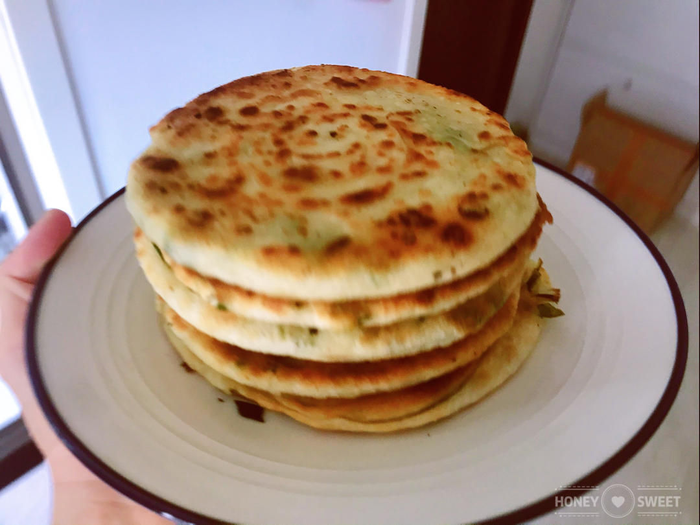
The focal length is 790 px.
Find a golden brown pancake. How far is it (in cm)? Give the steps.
Pixel: (333, 185)
Endpoints: (129, 183), (532, 185)
Size in pixels = sqrt((532 - 129)^2 + (185 - 183)^2) = 403 px
Physical size ≈ 13.8 cm
Depth = focal length * physical size / size in pixels = 790 * 13.8 / 403 = 27.1 cm
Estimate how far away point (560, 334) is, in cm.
29.7
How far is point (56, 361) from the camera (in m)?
0.26
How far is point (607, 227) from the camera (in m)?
0.33
